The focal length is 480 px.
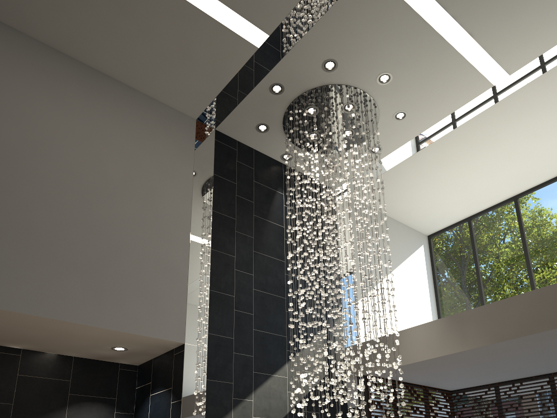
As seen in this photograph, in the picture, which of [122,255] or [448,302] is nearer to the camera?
[122,255]

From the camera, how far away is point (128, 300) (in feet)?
16.8

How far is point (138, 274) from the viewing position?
533 cm

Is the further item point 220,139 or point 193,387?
point 220,139

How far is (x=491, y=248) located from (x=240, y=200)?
468cm

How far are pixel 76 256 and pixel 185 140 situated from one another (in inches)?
91.0

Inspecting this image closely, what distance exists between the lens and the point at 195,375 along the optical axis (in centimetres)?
518

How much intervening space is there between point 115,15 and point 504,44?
4.28 metres

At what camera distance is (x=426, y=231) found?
31.5 feet

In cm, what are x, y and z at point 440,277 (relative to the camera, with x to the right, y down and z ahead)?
(310, 129, 916)

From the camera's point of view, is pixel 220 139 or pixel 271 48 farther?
pixel 220 139

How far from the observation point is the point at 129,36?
5877 mm

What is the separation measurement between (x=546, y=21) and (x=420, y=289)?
459cm

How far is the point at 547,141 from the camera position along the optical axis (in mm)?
7418

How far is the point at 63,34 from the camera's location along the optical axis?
5.85 metres

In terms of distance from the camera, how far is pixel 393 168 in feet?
25.9

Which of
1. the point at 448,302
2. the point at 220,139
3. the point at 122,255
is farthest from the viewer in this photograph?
the point at 448,302

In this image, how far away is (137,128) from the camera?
6.23 metres

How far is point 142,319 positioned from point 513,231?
6.44 meters

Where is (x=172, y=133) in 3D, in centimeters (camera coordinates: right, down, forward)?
(-136, -92, 657)

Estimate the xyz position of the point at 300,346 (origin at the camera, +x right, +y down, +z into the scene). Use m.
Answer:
(0.26, 1.56, 5.38)

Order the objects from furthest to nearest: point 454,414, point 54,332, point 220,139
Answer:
1. point 454,414
2. point 220,139
3. point 54,332

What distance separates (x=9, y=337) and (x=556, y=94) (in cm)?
720
